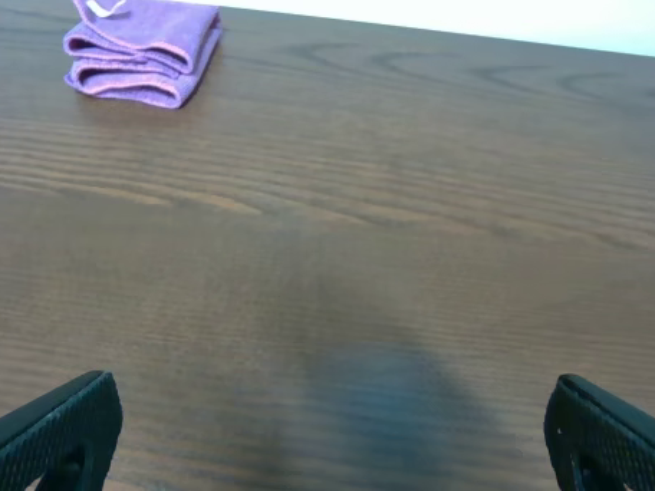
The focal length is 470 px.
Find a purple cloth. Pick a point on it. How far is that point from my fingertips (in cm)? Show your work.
Where the fingertips would meet: at (325, 398), depth ~ 9.5 cm
Purple cloth: at (142, 50), depth ~ 37.8 cm
Ahead = object depth - fingertip depth = 37.8 - 9.5 = 28.3 cm
Right of the fingertips ~ -15.2 cm
Down from the fingertips ~ -18.3 cm
Total distance = sqrt(ahead**2 + right**2 + down**2) = sqrt(28.3**2 + (-15.2)**2 + (-18.3)**2) = 37.0 cm
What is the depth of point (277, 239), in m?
0.304
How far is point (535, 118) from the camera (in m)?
0.445
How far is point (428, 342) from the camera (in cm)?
26.1
